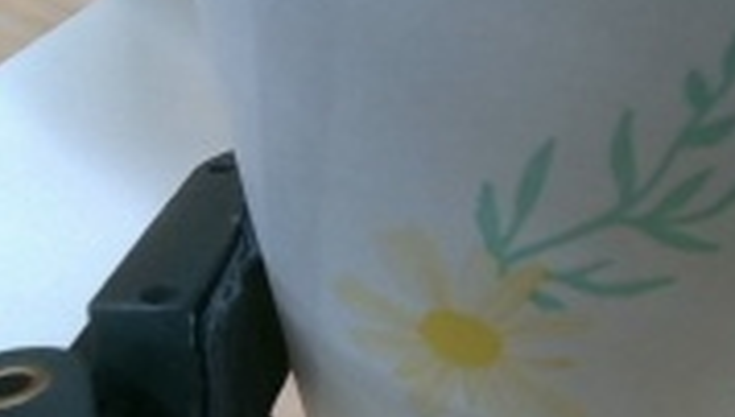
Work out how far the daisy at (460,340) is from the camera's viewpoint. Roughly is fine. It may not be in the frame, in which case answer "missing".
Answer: Roughly 7 cm.
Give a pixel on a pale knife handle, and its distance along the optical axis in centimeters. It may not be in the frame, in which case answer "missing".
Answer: missing
